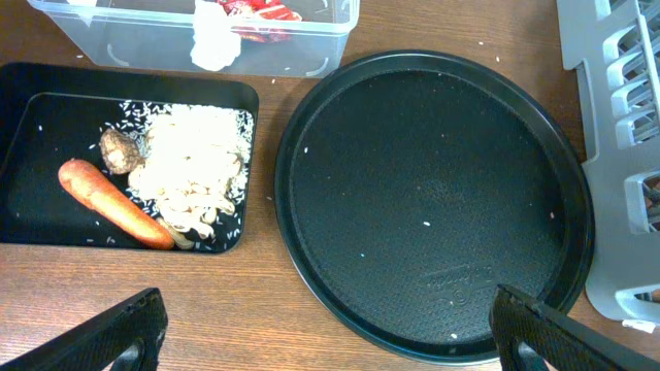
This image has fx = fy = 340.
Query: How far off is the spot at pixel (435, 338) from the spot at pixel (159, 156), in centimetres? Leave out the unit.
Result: 34.2
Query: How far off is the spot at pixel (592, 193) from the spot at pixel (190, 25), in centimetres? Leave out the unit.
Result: 47.4
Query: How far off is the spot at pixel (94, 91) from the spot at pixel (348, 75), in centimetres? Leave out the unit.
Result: 29.0
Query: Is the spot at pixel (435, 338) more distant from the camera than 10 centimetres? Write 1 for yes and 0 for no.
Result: 1
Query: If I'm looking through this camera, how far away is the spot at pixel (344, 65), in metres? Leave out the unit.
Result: 0.403
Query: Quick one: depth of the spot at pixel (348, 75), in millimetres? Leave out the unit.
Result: 407
